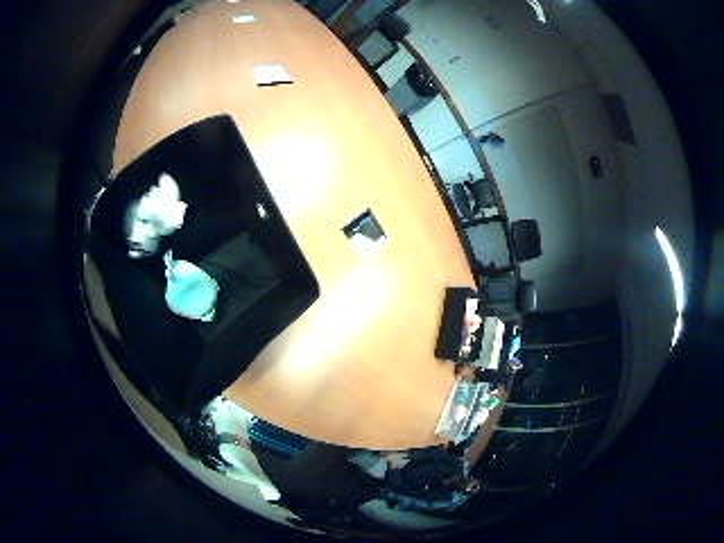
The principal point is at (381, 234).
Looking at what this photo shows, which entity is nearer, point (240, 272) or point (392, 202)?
point (240, 272)

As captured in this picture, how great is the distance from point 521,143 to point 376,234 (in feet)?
8.04

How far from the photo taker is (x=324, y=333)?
0.44m

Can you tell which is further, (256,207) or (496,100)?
(496,100)

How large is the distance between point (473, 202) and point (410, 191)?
6.384ft

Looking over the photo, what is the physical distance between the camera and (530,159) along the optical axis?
1.71 meters

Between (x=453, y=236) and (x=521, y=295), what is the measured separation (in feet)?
3.56

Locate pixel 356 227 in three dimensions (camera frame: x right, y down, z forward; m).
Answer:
(-0.096, -0.016, 0.604)

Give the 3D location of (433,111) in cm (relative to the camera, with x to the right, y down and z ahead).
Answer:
(75.9, -181.4, 216.7)

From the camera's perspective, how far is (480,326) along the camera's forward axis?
926 mm

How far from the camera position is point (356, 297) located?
0.54 m

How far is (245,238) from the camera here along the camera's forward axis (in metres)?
0.35

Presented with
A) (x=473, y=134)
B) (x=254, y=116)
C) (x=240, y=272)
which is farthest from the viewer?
(x=473, y=134)

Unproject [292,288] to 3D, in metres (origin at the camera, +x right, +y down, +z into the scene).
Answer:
(-0.163, 0.102, 0.274)

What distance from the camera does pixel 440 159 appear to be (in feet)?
8.28

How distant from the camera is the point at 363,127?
2.459ft

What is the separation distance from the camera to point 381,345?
556 mm

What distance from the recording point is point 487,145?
6.553 feet

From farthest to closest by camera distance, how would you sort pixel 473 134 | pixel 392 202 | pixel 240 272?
pixel 473 134 > pixel 392 202 > pixel 240 272

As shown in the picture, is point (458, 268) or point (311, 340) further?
point (458, 268)

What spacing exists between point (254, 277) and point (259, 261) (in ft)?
0.14

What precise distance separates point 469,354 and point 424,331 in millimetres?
492

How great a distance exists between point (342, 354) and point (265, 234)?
0.44 metres
